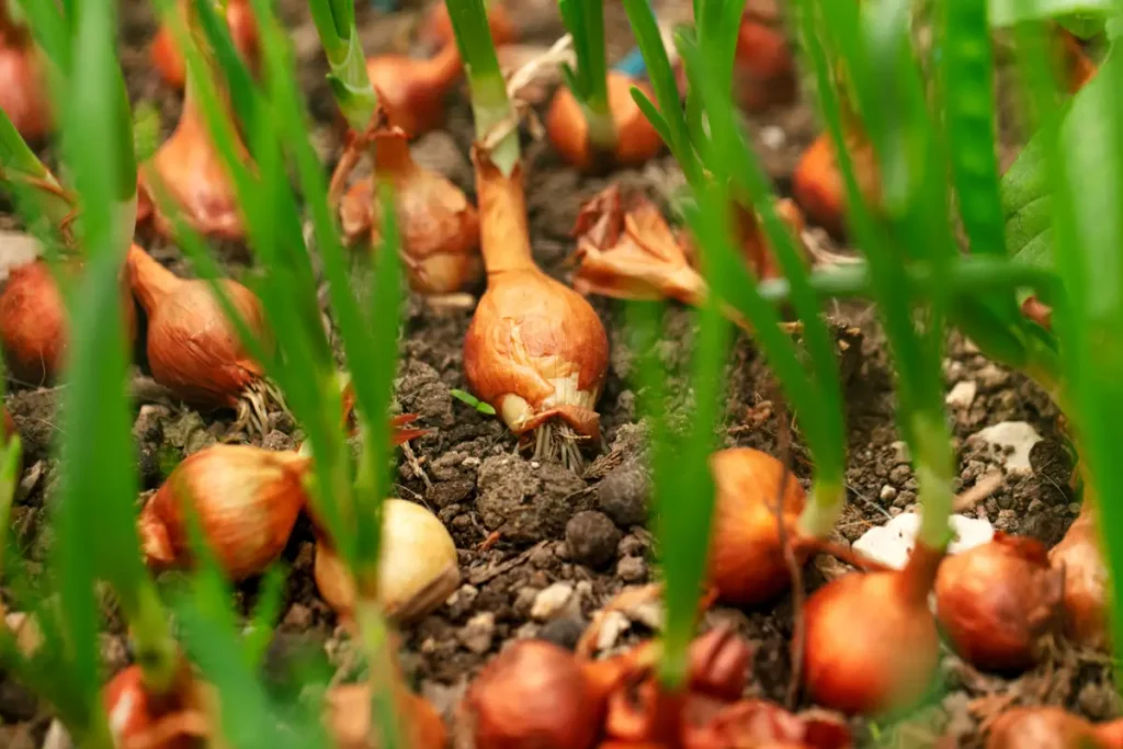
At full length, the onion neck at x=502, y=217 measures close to 2.4 centimetres.
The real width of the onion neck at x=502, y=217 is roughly 0.9 centimetres.
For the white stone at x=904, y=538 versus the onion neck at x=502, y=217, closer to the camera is the white stone.
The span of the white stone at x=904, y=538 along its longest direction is 2.2 centimetres.
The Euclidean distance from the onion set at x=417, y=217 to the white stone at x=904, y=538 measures 10.6 centimetres.
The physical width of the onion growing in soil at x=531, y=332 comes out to 2.3 centimetres.
